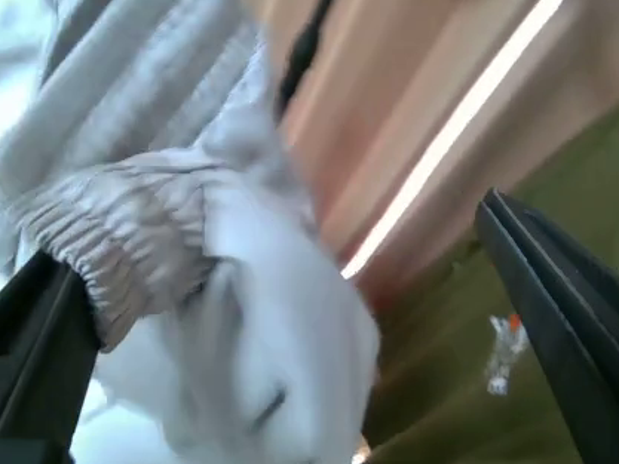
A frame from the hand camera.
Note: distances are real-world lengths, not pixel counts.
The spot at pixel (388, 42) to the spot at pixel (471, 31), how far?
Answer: Approx. 10.8 cm.
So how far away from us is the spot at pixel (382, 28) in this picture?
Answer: Approx. 63.6 cm.
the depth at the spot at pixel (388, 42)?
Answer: Approx. 63.5 cm.
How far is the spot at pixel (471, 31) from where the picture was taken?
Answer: Approx. 56.8 cm.
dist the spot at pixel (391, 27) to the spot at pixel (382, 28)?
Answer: Approx. 1.6 cm.
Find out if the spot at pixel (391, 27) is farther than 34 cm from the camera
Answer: Yes.
